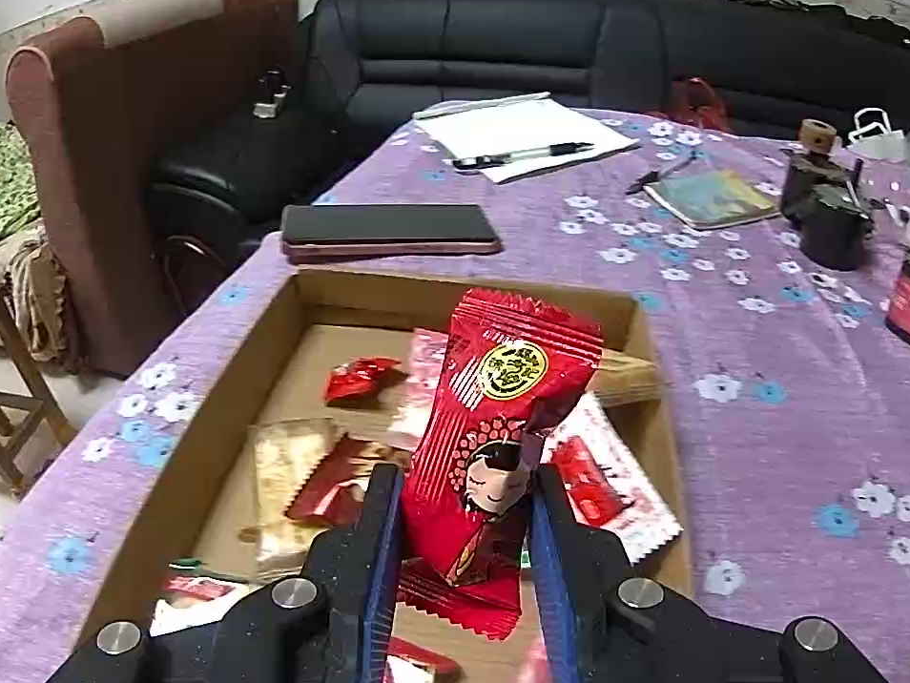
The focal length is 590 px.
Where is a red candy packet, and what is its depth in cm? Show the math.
Position in the image: (520, 360)
Opposite edges: (438, 614), (537, 300)
Apparent size = sqrt((537 - 438)^2 + (614 - 300)^2) = 329 px
Real size: about 6.5 cm
Distance from the camera = focal length * real size / apparent size = 590 * 6.5 / 329 = 11.7 cm
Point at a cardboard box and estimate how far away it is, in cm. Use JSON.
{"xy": [329, 317], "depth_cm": 35.6}
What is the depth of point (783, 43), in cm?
122.1
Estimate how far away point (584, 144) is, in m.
0.592
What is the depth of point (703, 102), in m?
1.100
